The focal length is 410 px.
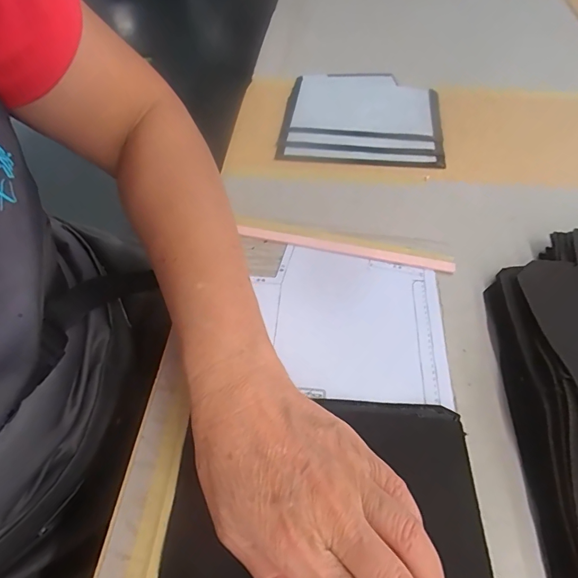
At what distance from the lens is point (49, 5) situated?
8.84 inches

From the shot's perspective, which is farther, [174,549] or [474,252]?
[474,252]

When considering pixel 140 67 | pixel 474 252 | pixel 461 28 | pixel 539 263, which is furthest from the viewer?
pixel 461 28

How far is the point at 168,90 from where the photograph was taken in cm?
30.9

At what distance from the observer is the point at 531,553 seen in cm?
22.1

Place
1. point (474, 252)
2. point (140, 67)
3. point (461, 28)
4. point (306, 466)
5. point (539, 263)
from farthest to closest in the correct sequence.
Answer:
point (461, 28) → point (474, 252) → point (539, 263) → point (140, 67) → point (306, 466)

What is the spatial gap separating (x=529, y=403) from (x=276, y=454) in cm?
16.4

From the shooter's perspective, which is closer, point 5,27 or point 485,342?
point 5,27

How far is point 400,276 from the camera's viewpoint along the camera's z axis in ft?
1.101

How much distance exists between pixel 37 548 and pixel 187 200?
0.283 meters

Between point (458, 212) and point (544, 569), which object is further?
point (458, 212)

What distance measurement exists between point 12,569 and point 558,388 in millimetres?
390

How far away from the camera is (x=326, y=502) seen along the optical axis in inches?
7.61

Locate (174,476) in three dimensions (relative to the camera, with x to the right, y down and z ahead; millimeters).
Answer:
(-69, 112, 247)

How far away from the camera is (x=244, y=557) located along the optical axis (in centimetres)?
20.7

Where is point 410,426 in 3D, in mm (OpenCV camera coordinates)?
(77, 87, 262)

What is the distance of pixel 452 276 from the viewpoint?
33.6 cm

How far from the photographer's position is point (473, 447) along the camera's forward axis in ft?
0.833

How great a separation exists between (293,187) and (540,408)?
272mm

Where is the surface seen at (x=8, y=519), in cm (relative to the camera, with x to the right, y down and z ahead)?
(-19.2, 15.8, 28.4)

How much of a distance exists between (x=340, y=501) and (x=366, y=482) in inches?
0.76

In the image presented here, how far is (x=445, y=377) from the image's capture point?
282 millimetres

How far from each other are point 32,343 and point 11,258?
0.169ft
